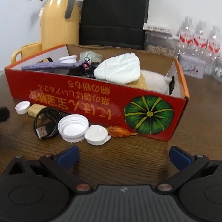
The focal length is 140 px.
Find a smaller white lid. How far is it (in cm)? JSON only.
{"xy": [97, 134], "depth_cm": 16.6}
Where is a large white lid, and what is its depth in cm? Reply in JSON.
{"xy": [72, 127], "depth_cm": 16.6}
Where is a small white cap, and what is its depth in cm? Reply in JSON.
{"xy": [22, 107], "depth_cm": 19.5}
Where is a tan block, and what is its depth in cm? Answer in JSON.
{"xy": [35, 109], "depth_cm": 19.0}
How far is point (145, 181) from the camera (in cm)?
13.4
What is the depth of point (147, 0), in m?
0.353
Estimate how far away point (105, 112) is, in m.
0.178
